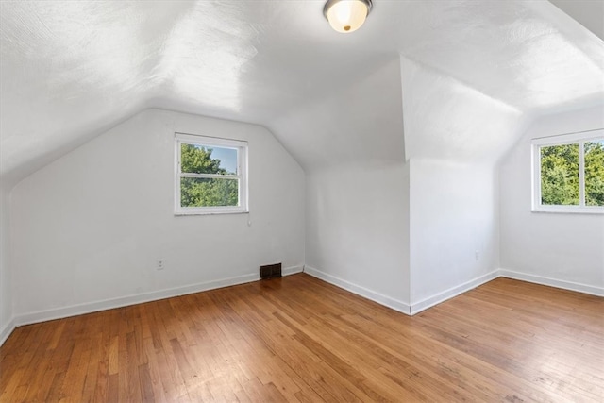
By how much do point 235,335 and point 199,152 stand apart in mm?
2354

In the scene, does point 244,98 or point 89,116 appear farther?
point 244,98

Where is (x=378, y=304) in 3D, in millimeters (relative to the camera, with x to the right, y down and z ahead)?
(882, 1179, 3033)

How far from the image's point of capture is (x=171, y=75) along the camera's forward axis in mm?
2268

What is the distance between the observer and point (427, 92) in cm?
236

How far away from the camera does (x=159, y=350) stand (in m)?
2.13

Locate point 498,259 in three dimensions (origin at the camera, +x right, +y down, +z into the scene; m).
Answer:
(3.04, 0.89, 4.09)

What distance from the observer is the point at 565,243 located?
3494mm

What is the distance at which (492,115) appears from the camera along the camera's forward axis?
121 inches

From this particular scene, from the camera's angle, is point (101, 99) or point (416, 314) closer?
point (101, 99)

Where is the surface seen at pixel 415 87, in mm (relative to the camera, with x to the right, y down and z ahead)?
(973, -977, 2264)

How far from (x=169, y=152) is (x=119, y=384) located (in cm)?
242

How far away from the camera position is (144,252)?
312cm

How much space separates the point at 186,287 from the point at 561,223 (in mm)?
5004

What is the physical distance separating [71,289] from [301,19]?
3.33 metres

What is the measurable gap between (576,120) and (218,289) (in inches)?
202

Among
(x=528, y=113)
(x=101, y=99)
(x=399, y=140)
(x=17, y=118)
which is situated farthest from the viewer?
(x=528, y=113)

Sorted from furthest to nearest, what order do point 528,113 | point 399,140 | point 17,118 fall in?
point 528,113, point 399,140, point 17,118

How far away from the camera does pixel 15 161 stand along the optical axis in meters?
1.92

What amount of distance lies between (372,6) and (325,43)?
0.44 meters

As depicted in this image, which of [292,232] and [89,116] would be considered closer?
[89,116]

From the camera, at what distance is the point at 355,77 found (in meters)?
2.34

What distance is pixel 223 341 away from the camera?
7.48 feet
